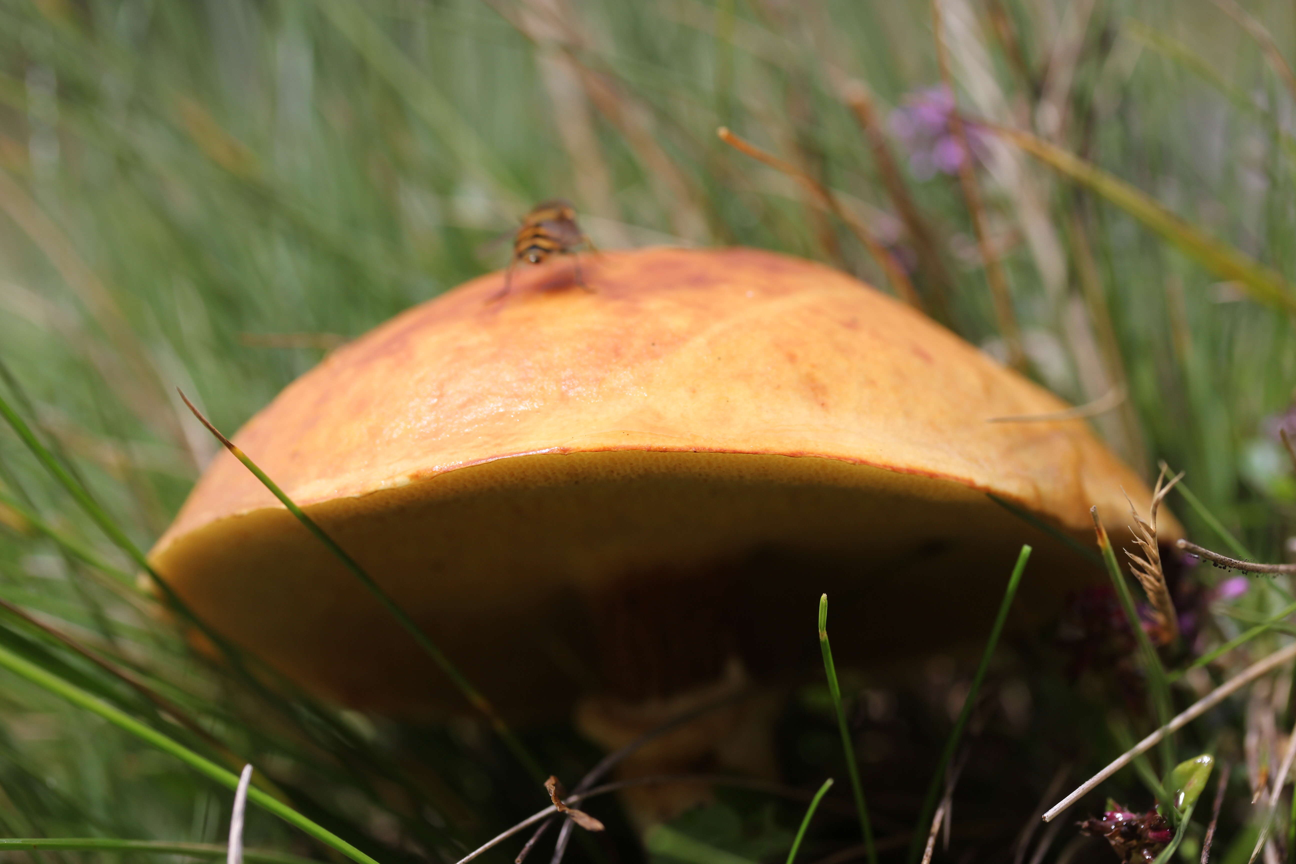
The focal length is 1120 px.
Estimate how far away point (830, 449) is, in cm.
7.8
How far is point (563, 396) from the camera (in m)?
0.08
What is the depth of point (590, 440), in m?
0.08
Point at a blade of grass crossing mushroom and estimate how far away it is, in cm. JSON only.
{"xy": [384, 601], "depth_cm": 9.1}
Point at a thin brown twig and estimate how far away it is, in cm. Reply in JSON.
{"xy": [835, 211], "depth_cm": 13.1}
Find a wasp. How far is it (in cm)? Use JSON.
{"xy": [547, 240], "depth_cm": 9.7}
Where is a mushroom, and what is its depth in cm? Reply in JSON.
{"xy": [642, 490], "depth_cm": 9.1}
